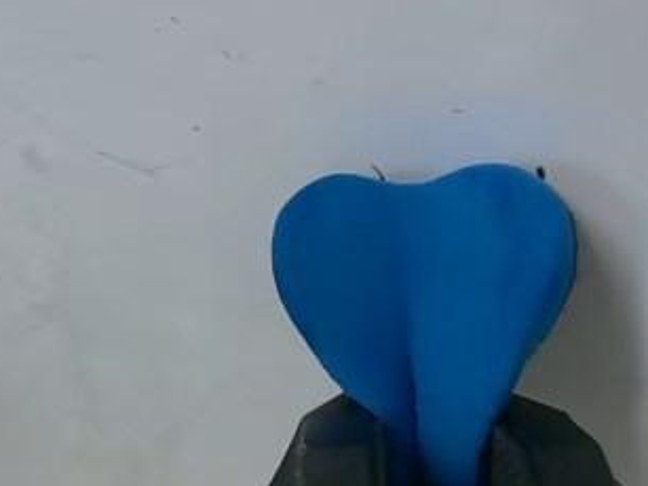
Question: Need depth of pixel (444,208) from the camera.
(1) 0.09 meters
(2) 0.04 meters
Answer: 1

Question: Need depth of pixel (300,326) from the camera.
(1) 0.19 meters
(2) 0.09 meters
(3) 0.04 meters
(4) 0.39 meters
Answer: 2

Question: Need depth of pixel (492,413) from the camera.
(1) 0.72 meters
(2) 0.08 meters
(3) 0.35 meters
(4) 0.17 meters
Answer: 2

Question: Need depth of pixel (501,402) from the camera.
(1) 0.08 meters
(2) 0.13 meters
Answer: 1

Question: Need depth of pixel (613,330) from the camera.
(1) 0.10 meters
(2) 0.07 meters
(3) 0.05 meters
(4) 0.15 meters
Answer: 1

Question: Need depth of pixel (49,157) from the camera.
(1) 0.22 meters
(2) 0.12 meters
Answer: 2

